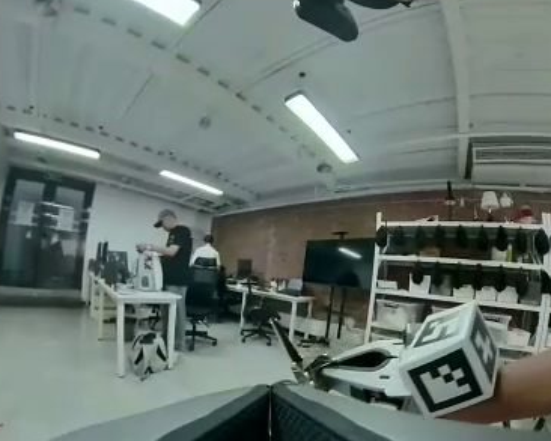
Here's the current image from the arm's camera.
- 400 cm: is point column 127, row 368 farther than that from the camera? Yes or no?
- No
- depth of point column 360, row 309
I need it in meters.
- 3.171 m
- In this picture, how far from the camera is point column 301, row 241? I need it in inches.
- 170.1 in
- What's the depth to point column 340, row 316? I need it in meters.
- 3.085 m
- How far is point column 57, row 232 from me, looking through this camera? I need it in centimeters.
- 348.6 cm
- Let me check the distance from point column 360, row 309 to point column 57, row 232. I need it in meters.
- 5.769 m
